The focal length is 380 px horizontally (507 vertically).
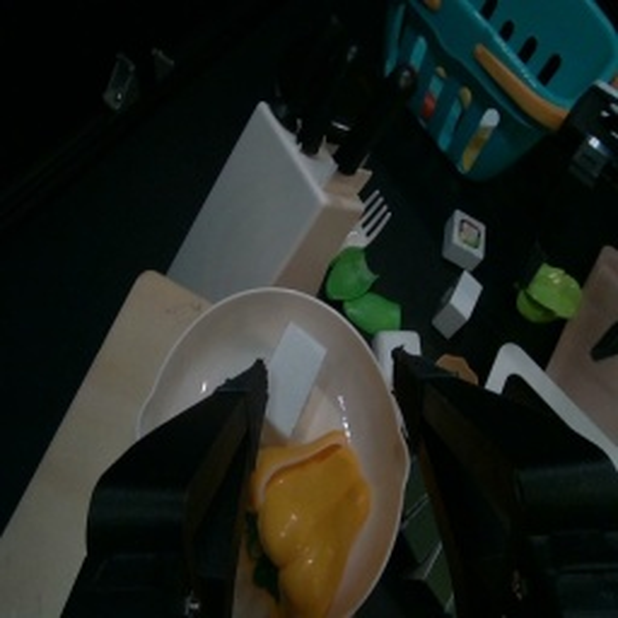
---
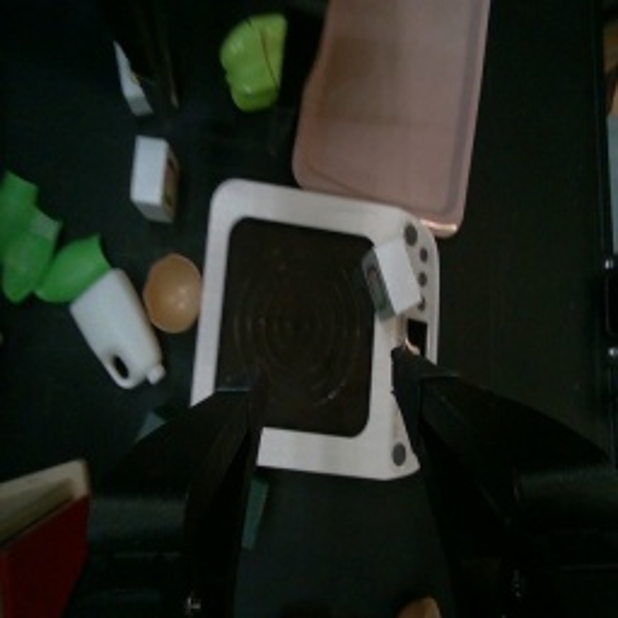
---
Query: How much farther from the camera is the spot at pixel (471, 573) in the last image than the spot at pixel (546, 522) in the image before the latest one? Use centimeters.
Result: 2.8 centimeters
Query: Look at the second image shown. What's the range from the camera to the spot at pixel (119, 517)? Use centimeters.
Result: 7.0 centimeters
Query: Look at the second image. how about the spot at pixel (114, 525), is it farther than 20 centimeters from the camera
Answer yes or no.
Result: No
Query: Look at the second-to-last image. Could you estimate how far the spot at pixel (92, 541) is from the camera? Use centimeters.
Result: 6.9 centimeters
